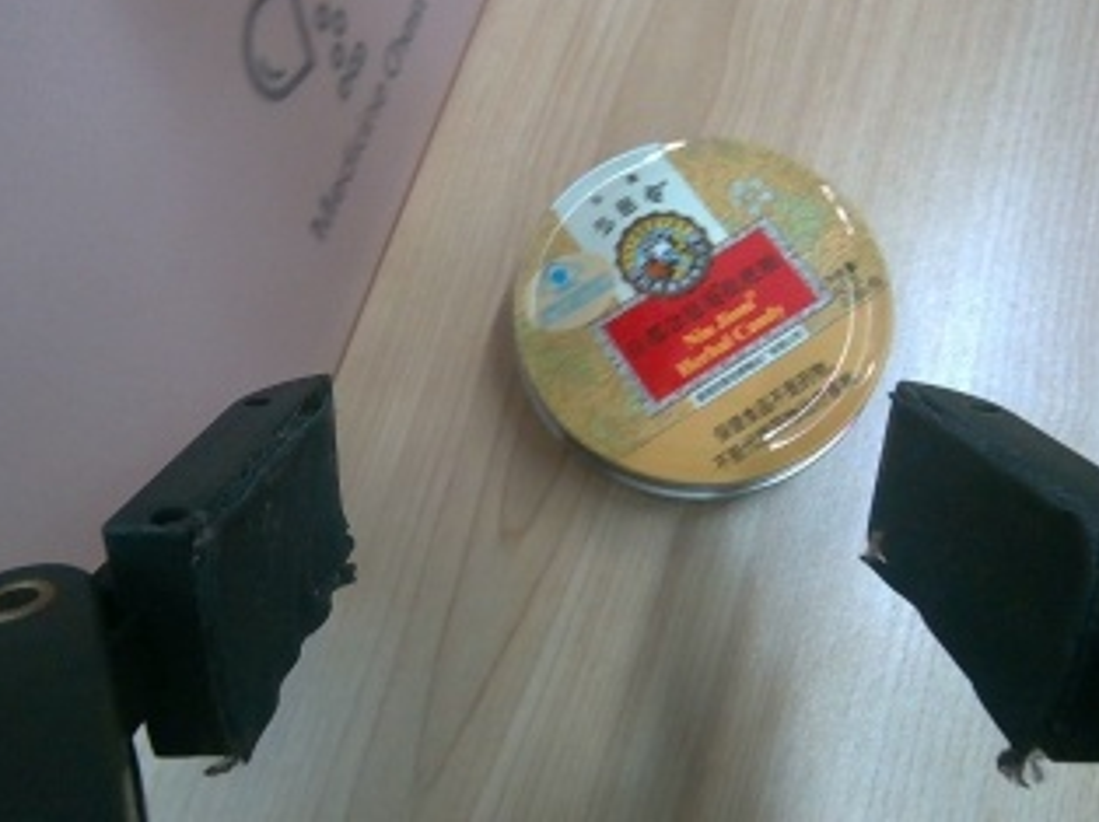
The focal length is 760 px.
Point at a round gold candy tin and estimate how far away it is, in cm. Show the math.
Pixel: (705, 306)
Endpoints: (555, 203), (847, 426)
Apparent size = √((847 − 555)² + (426 − 203)²) = 367 px
Real size ≈ 7.0 cm
Distance = focal length × real size / apparent size = 760 × 7.0 / 367 = 14.5 cm
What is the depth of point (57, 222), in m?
0.087
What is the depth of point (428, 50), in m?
0.166
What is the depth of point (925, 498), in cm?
8.9
